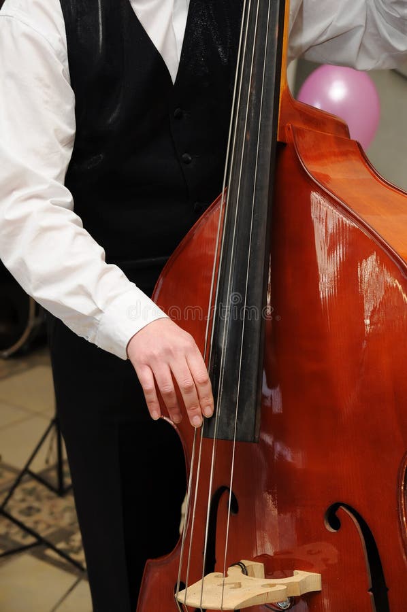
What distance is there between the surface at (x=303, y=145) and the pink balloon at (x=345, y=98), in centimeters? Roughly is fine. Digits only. 110
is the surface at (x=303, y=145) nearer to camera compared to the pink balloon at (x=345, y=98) Yes
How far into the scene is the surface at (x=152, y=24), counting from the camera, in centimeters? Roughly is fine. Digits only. 177
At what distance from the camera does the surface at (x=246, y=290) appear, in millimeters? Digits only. 1572
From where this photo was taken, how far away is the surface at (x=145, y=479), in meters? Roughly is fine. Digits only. 1.92
